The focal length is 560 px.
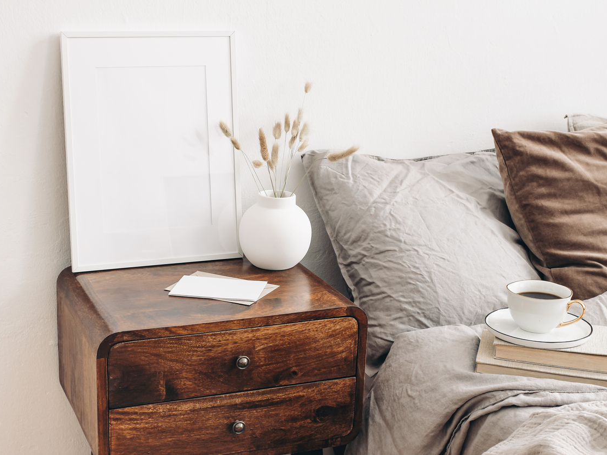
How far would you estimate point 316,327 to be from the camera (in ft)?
3.28

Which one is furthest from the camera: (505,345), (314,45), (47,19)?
(314,45)

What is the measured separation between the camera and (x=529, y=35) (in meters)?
1.54

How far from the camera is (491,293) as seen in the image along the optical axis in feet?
3.83

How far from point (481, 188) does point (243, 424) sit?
808 millimetres

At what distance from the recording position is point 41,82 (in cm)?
113

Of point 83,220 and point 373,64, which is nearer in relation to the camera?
point 83,220

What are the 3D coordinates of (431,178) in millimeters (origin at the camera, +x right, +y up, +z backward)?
(307, 117, -1348)

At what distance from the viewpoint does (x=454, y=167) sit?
1.42m

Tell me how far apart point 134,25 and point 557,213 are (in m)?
1.02

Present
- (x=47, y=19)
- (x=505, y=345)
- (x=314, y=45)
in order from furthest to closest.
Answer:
(x=314, y=45)
(x=47, y=19)
(x=505, y=345)

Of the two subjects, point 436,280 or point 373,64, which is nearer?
point 436,280

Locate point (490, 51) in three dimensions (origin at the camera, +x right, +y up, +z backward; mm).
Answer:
(501, 470, -1504)

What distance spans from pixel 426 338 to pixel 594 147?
681mm

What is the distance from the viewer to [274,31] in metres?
1.28

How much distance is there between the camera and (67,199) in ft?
3.95

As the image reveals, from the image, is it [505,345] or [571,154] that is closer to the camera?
[505,345]

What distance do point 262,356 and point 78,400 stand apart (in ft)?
1.19

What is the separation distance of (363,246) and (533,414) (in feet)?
1.74

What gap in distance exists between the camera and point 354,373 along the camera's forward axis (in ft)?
3.46

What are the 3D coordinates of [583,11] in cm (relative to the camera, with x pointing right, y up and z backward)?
(79, 61, -158)

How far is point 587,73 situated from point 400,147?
2.12 feet

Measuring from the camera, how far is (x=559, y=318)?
3.09ft
